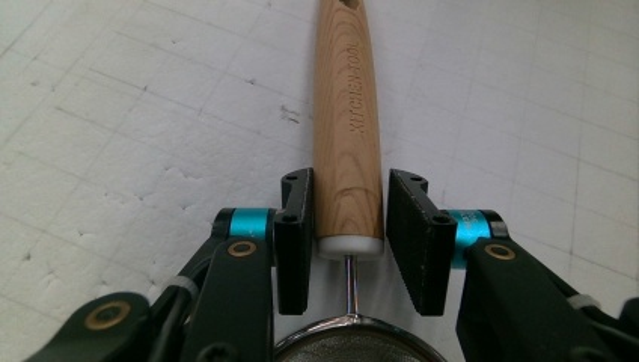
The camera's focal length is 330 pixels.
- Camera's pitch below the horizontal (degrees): 69
